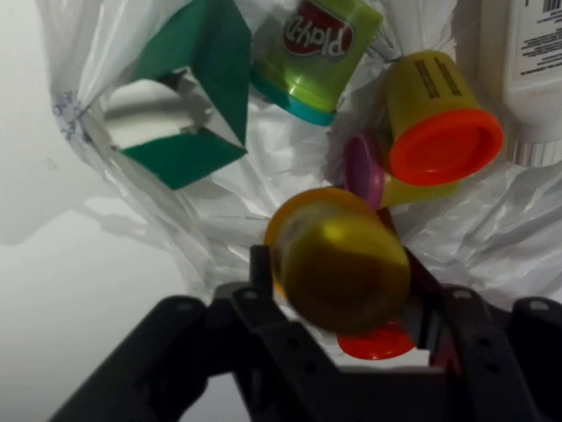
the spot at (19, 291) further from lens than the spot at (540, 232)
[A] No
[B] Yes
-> [B]
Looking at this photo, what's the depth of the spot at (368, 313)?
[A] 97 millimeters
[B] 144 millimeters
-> [B]
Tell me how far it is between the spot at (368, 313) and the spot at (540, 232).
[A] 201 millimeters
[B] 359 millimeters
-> [A]
